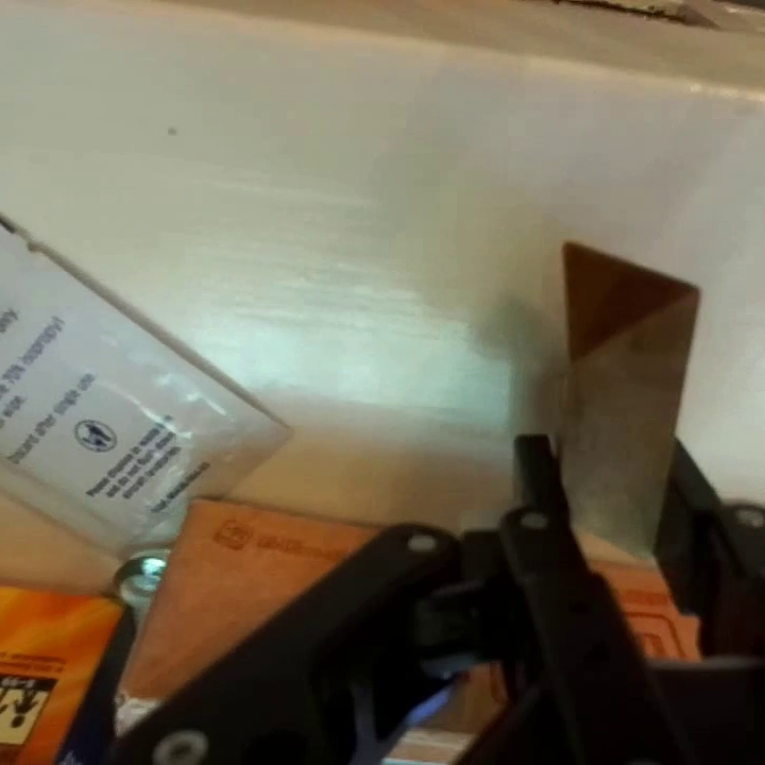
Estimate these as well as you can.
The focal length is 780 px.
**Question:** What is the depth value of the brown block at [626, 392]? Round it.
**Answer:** Approximately 13 cm.

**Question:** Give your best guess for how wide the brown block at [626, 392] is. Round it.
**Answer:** About 2 cm.

